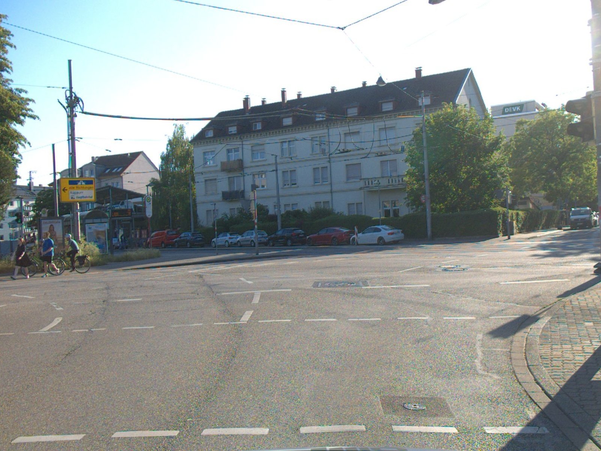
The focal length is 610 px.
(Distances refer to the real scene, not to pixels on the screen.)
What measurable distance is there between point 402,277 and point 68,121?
79.0 feet

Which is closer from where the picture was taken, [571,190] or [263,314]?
[263,314]

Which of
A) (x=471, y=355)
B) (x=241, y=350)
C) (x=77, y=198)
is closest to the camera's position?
(x=471, y=355)

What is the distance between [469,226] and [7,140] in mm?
29726

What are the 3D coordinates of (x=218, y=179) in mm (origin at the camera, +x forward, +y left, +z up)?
(80429, 10822, 5827)

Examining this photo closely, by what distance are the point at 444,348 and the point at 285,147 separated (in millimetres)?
68943

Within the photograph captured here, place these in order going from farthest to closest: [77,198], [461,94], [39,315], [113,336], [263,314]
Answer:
1. [461,94]
2. [77,198]
3. [39,315]
4. [263,314]
5. [113,336]

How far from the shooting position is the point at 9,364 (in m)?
7.28

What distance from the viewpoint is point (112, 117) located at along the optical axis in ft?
107

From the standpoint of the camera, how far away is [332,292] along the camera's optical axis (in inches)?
488

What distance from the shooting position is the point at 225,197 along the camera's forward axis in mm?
78689

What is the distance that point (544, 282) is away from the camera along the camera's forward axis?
12.9m

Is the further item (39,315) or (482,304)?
(39,315)

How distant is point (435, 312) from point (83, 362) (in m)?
5.29

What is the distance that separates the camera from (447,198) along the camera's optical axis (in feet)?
164

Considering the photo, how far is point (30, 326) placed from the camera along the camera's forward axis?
405 inches

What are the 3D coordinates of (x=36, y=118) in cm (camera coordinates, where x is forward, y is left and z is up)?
(3315, 1411, 546)

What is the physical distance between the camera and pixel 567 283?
12.6m

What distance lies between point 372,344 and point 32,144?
3099cm

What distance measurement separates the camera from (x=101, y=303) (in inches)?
506

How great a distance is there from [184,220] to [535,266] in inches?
2493

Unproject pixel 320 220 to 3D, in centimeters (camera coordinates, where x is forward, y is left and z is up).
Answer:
(5483, -186, 46)

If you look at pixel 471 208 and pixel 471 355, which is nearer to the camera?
pixel 471 355
